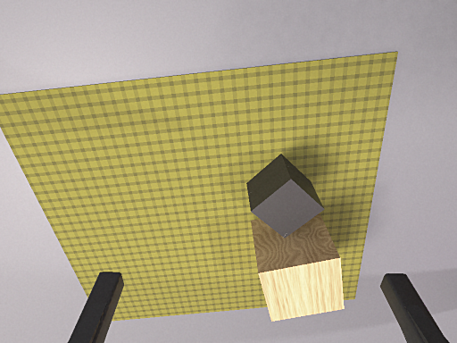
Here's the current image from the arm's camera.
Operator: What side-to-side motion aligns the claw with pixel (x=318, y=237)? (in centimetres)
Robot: right: 6.0 cm
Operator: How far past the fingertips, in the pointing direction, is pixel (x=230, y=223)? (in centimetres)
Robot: 12.8 cm
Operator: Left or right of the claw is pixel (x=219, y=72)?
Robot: left
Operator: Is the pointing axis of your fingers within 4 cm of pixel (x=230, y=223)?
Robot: no
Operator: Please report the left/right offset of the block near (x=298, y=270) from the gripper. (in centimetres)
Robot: right: 4.1 cm
